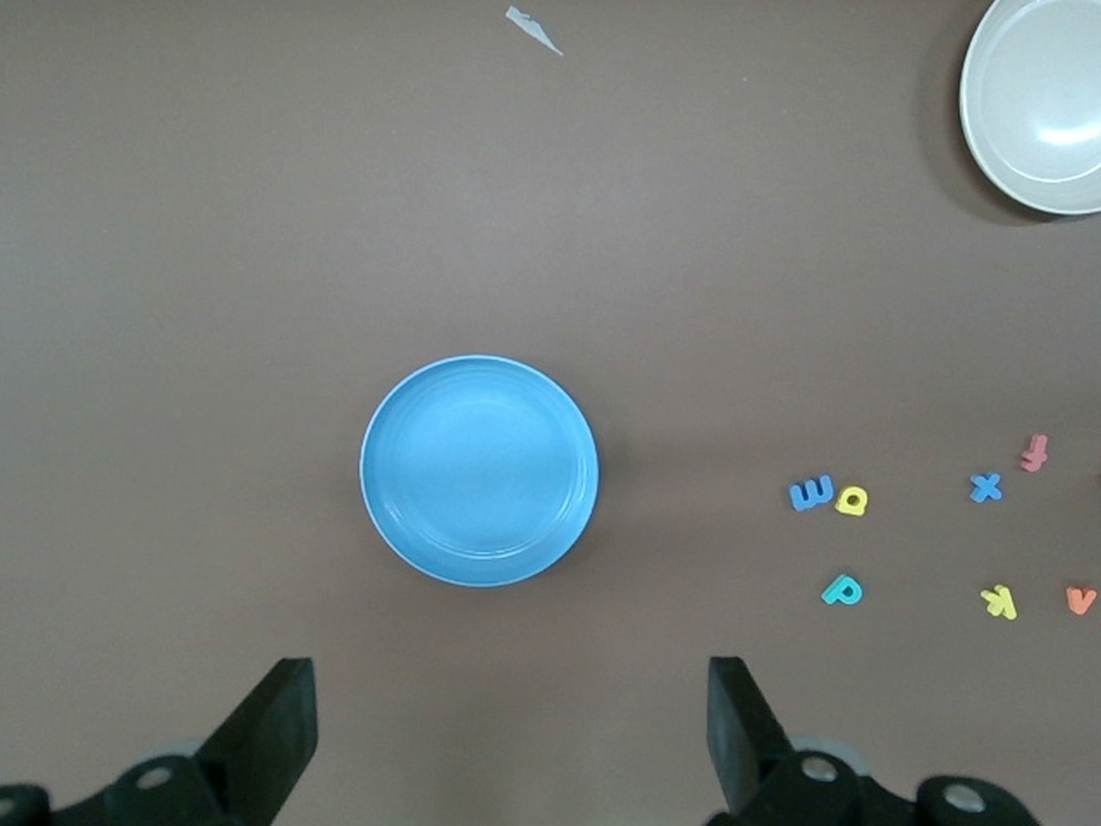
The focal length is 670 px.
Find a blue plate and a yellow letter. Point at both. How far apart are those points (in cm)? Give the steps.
Blue plate: pixel (480, 468), depth ≈ 57.5 cm
Yellow letter: pixel (852, 501), depth ≈ 59.3 cm
Offset across the image ≈ 33.1 cm
Depth offset = 59.3 - 57.5 = 1.8 cm
Total distance = sqrt(offset across the image^2 + depth offset^2) = sqrt(33.1^2 + 1.8^2) = 33.1 cm
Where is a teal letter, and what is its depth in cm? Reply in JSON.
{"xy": [842, 592], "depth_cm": 60.3}
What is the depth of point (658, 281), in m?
0.558
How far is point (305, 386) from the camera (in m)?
0.565
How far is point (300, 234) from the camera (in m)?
0.545
